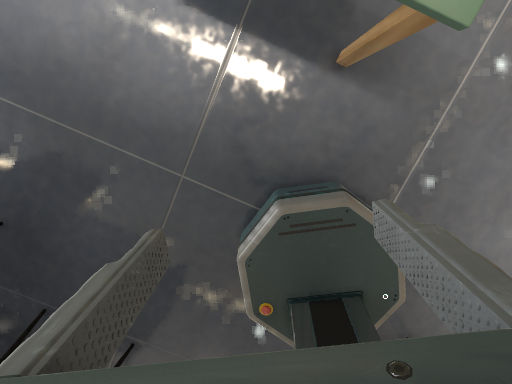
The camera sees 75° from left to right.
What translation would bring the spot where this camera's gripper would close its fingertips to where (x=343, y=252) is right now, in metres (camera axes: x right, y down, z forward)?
(0.277, 0.171, 0.867)

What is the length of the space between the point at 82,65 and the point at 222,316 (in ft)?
3.761

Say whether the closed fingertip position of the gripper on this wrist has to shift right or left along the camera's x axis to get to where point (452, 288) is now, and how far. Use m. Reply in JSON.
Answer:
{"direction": "right", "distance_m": 0.059}

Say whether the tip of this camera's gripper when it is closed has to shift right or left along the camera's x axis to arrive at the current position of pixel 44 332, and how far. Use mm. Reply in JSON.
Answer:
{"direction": "left", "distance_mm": 80}

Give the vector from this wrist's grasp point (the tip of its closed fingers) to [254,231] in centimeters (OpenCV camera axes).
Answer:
(-1.3, 10.7, 90.6)

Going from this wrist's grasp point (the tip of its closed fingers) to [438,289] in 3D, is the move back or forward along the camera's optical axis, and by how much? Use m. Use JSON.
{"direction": "back", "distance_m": 0.083}

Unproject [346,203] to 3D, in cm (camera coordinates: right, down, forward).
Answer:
(28.3, 3.6, 103.3)

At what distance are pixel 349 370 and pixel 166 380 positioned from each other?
38mm

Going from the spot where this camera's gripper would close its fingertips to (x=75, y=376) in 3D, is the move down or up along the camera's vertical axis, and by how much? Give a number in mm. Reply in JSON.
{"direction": "down", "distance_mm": 17}

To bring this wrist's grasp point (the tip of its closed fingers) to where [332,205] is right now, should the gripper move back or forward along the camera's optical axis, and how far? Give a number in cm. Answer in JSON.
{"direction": "forward", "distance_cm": 83.0}

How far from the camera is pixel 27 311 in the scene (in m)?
1.486

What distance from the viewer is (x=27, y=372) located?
0.096 m

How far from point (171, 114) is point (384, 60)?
2.597 feet

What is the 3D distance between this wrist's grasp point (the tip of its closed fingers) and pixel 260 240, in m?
0.879

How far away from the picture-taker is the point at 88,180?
1319mm

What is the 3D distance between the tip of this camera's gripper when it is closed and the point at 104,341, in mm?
107

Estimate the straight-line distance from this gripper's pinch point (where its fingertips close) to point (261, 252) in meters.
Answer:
0.895

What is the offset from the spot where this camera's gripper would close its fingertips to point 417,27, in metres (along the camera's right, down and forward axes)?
(0.280, -0.318, 0.381)

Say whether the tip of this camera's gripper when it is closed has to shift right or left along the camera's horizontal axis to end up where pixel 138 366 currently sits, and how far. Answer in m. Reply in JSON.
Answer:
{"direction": "left", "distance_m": 0.034}

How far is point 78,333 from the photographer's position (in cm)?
11.5
